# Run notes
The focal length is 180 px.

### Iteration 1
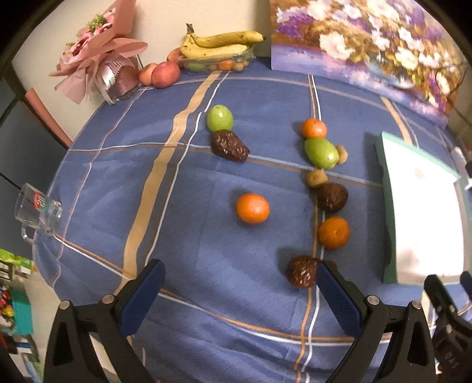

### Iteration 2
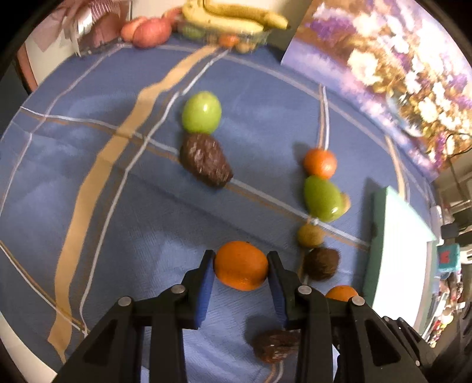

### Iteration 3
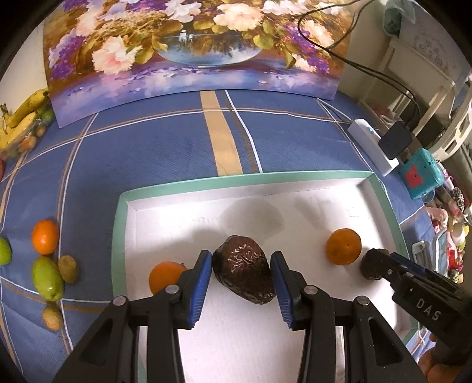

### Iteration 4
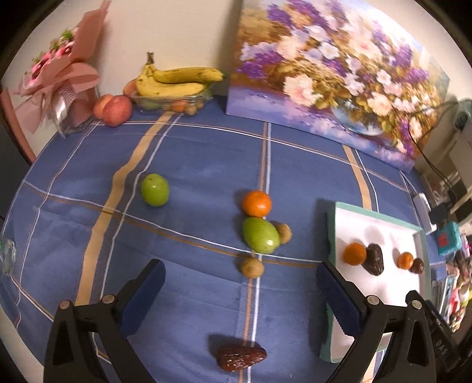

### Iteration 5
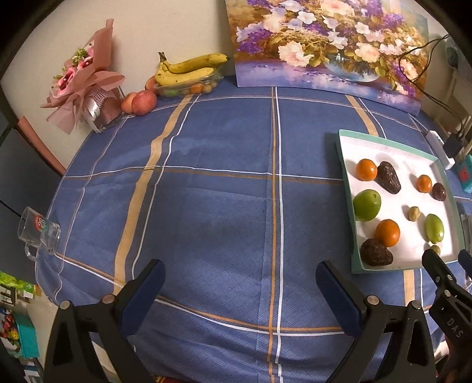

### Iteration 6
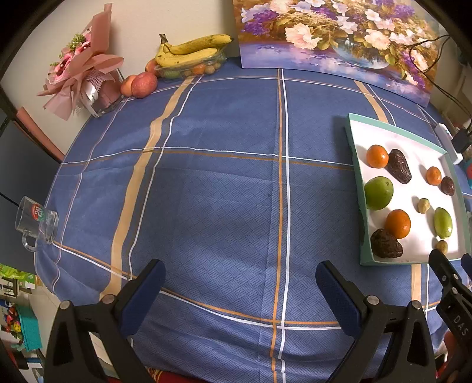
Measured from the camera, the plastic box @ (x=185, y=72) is 365 mm away.
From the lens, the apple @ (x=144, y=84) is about 338 mm away.
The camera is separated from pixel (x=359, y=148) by 227 mm.
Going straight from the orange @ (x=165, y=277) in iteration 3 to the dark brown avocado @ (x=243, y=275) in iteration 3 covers 50 mm.
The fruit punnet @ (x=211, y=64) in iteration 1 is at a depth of 341 mm.
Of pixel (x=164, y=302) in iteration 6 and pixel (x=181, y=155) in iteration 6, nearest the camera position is pixel (x=164, y=302) in iteration 6.
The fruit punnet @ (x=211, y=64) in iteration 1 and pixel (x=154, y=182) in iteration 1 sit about 335 mm from each other.
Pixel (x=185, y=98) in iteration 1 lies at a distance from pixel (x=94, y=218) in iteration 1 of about 289 mm.
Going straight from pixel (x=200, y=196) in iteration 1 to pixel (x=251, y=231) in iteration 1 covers 77 mm.
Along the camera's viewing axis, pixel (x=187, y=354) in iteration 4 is 149 mm out.
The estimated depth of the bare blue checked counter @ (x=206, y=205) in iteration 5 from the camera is 252 mm.
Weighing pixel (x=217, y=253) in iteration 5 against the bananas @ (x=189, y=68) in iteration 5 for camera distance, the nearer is pixel (x=217, y=253) in iteration 5.
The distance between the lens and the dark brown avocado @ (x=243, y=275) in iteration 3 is 108 mm.
